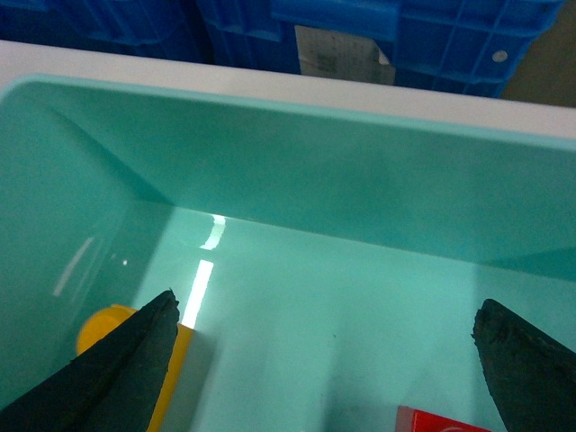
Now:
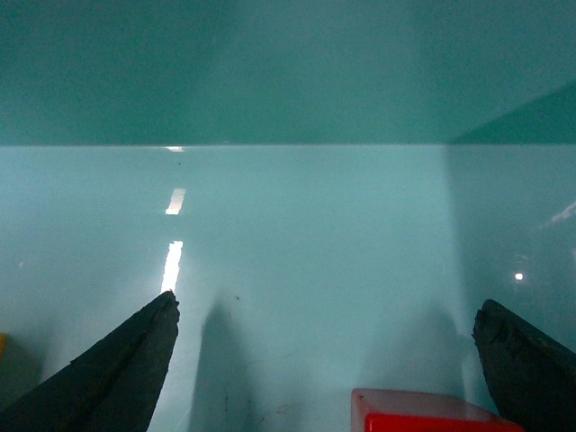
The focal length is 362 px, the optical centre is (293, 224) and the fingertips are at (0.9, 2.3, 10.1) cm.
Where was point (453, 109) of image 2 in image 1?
[489, 242]
